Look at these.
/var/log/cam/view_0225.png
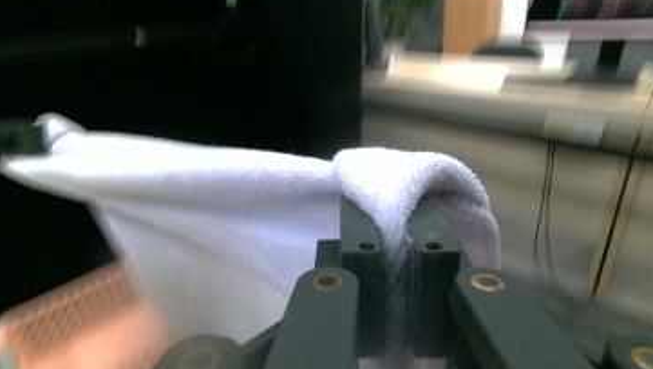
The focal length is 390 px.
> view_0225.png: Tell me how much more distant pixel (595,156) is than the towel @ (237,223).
Approximately 3.5 ft
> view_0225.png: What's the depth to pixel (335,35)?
Approximately 4.3 ft
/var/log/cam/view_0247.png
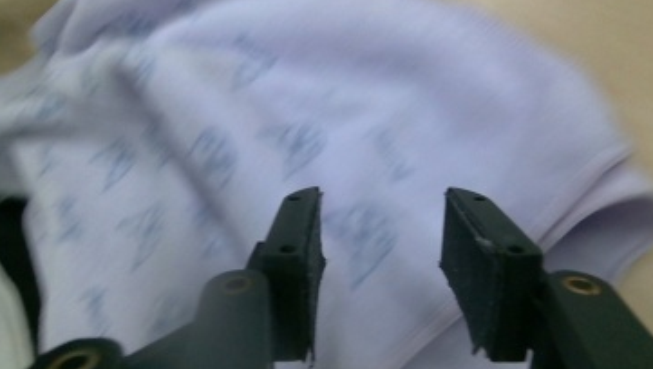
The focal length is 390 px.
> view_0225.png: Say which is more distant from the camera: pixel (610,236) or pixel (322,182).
Pixel (610,236)
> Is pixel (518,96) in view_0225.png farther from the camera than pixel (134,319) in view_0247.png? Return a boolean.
True
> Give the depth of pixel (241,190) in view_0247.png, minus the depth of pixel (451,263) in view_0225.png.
0.3 ft
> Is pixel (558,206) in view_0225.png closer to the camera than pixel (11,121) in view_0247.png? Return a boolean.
False
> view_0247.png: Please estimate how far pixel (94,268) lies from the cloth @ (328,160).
Approximately 0.4 ft
